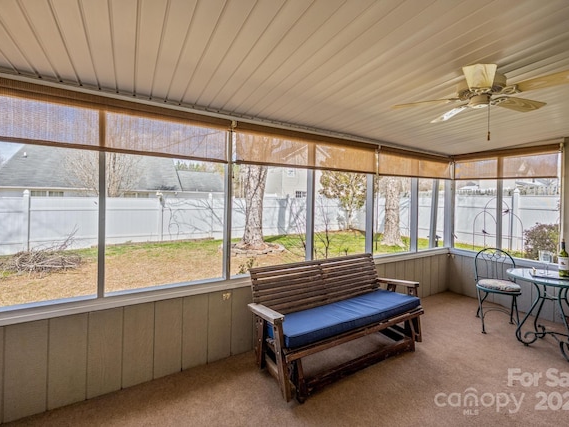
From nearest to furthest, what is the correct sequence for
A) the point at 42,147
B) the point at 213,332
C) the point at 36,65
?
1. the point at 36,65
2. the point at 42,147
3. the point at 213,332

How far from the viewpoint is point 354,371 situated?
2398mm

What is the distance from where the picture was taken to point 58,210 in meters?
2.27

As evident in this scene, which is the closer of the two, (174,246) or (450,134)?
(174,246)

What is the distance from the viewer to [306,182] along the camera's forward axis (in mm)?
3410

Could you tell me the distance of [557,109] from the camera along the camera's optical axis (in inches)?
97.8

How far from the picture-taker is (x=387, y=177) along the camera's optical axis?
4386mm

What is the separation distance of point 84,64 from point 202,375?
8.28 feet

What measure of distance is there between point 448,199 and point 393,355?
330 cm

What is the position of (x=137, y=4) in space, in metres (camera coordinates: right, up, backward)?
(-0.65, 0.93, -1.26)

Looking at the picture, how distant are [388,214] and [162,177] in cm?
335

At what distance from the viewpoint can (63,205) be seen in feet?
7.48

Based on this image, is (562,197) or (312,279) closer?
(312,279)

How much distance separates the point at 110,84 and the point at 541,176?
16.7 ft

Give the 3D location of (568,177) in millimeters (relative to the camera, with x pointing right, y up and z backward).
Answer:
(3622, 458, -3459)

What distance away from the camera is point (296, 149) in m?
3.09

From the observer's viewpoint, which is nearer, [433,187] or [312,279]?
[312,279]

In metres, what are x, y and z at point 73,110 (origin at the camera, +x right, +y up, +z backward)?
(-1.57, 0.77, -2.12)

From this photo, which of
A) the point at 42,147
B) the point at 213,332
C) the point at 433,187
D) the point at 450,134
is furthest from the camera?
the point at 433,187

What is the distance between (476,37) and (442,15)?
0.32 metres

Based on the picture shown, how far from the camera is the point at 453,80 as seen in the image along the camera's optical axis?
1939 mm

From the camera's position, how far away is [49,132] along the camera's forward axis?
6.72 feet

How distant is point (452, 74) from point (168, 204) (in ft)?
8.54
